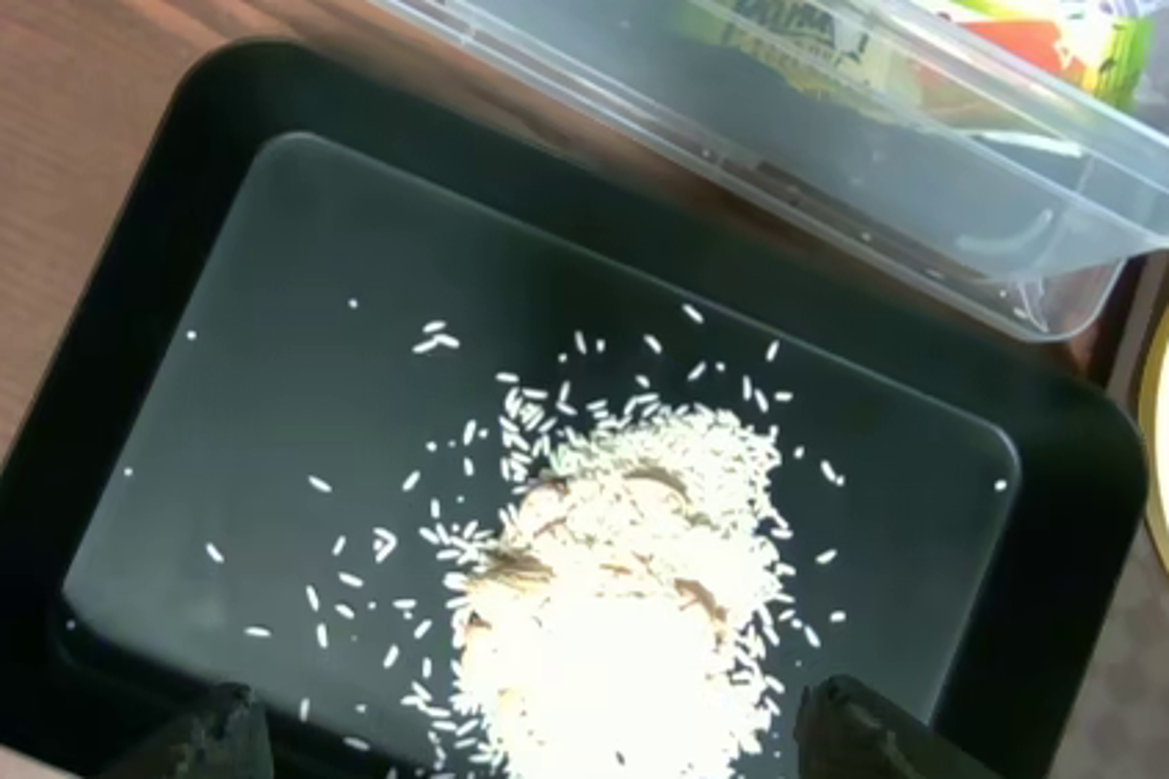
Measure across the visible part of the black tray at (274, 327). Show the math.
True size ≈ 28.9 cm
Opposite edges: (57, 356), (1044, 776)
Size in the image = √((1044 − 57)² + (776 − 356)²) = 1073 px
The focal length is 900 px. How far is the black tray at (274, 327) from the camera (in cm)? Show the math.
Distance from the camera = focal length × true size ÷ size in the image = 900 × 28.9 ÷ 1073 = 24.2 cm
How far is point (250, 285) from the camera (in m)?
0.260
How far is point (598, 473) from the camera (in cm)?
25.7
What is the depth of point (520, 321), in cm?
26.3
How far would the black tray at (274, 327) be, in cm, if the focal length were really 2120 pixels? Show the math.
Distance from the camera = focal length × true size ÷ size in the image = 2120 × 28.9 ÷ 1073 = 57.1 cm
